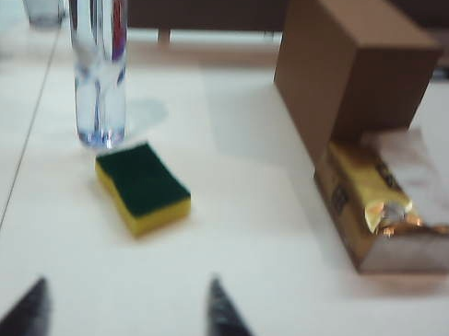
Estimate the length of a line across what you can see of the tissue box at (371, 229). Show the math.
Physical span ≈ 8.0 cm
Edge pixels: (349, 254), (403, 193)
Span in the image = √((403 − 349)² + (254 − 193)²) = 81 px
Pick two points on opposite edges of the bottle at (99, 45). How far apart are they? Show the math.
Physical span ≈ 5.8 cm
Edge pixels: (73, 45), (125, 45)
Span in the image = 125 − 73 = 52 px
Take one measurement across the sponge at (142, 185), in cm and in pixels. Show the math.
Physical span ≈ 6.9 cm
Edge pixels: (116, 201), (168, 170)
Span in the image = √((168 − 116)² + (201 − 170)²) = 61 px
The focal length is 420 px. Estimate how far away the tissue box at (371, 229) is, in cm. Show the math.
Distance = focal length × physical span / span in the image = 420 × 8.0 / 81 = 41.5 cm
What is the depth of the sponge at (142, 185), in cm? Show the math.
Distance = focal length × physical span / span in the image = 420 × 6.9 / 61 = 47.5 cm
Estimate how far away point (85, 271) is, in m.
0.395
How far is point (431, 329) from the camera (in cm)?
36.9
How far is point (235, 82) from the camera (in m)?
0.702
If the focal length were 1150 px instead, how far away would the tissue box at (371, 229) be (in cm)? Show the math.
Distance = focal length × physical span / span in the image = 1150 × 8.0 / 81 = 113.6 cm
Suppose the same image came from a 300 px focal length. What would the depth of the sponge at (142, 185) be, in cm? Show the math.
Distance = focal length × physical span / span in the image = 300 × 6.9 / 61 = 33.9 cm
